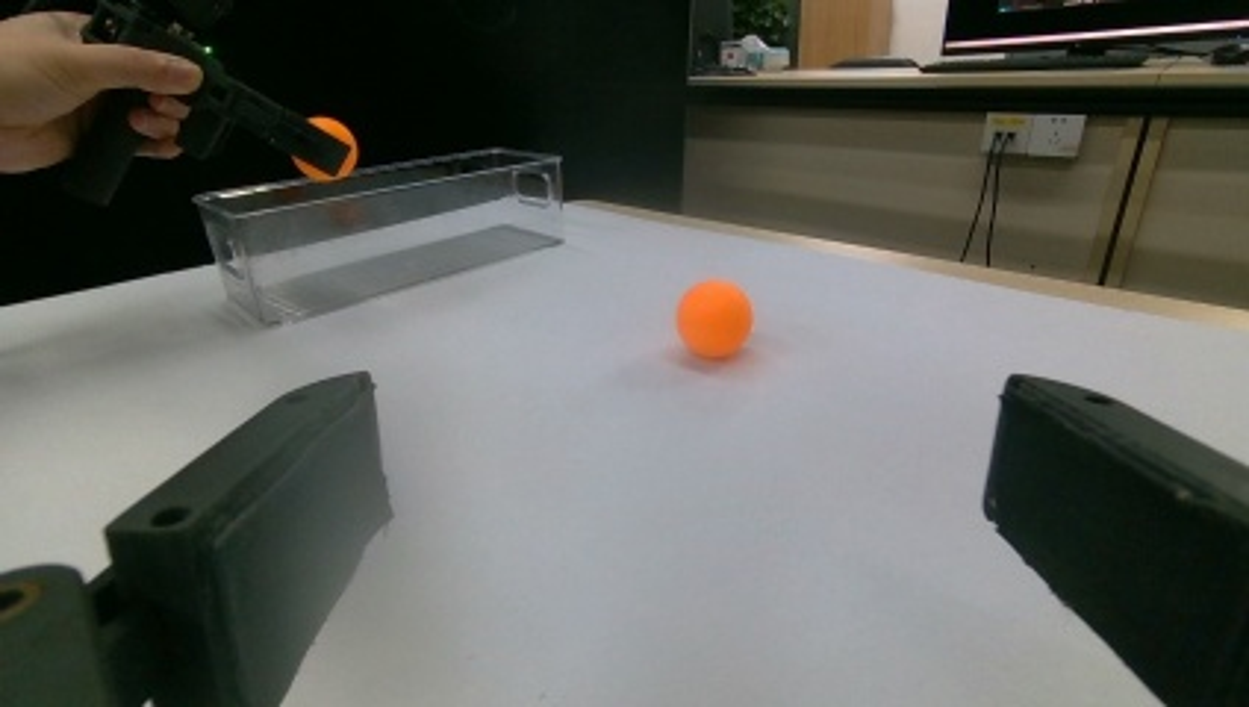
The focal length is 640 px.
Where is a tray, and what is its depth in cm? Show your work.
Position in the image: (384, 240)
Endpoints: (217, 263), (560, 209)
Span in pixels = sqrt((560 - 217)^2 + (263 - 209)^2) = 347 px
True span ≈ 25.6 cm
Depth = focal length * true span / span in pixels = 640 * 25.6 / 347 = 47.2 cm
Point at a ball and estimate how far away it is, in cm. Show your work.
Position in the image: (714, 322)
Endpoints: (714, 281), (714, 360)
Span in pixels = 360 - 281 = 79 px
True span ≈ 4.0 cm
Depth = focal length * true span / span in pixels = 640 * 4.0 / 79 = 32.4 cm
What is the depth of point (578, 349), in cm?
35.7
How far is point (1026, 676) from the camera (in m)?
0.162
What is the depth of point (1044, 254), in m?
1.371
